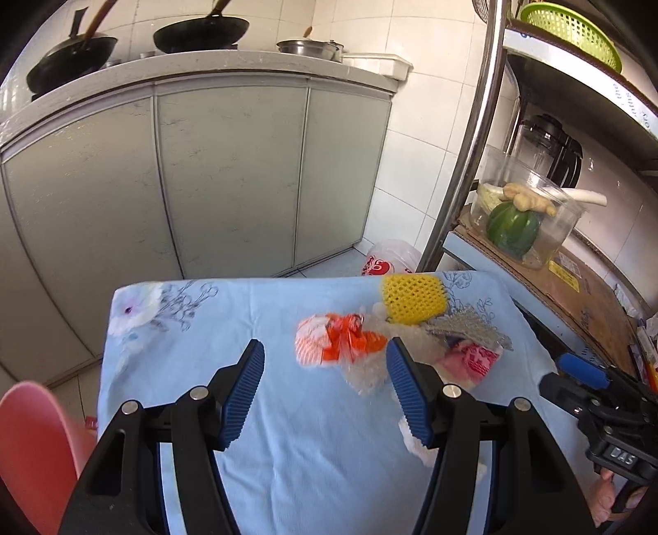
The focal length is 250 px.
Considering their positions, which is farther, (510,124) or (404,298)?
(510,124)

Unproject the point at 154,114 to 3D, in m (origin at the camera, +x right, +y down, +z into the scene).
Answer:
(-0.352, -0.334, 0.342)

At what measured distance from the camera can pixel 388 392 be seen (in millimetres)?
209

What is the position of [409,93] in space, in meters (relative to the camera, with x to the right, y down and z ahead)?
(0.286, -0.647, 0.677)

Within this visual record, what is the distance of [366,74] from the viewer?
0.59m

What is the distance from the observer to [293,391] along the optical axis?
19.9 cm

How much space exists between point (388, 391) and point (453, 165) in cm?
76.9

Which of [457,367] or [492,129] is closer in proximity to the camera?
[457,367]

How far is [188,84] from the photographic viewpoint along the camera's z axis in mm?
349

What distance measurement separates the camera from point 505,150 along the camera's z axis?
1.668 ft

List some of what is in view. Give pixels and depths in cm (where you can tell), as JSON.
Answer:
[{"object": "light blue cloth", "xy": [288, 432], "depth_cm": 17.1}, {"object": "orange plastic bag", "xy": [337, 340], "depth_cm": 17.3}, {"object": "red-and-white wrapper", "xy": [469, 358], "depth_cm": 21.4}, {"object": "white tissue", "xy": [415, 443]}, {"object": "white plastic bag", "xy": [391, 257], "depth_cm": 91.1}, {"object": "yellow foam net", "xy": [412, 298]}]

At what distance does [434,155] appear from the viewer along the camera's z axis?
733mm

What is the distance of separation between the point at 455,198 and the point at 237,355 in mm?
397

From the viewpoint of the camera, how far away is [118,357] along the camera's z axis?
173 millimetres

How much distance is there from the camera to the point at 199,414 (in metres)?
0.06

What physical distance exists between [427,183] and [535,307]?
0.62 metres

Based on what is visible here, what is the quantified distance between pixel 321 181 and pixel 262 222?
0.770 feet

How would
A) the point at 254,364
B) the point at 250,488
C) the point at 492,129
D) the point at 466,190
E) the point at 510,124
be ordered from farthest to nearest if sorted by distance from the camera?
the point at 492,129 → the point at 510,124 → the point at 466,190 → the point at 250,488 → the point at 254,364
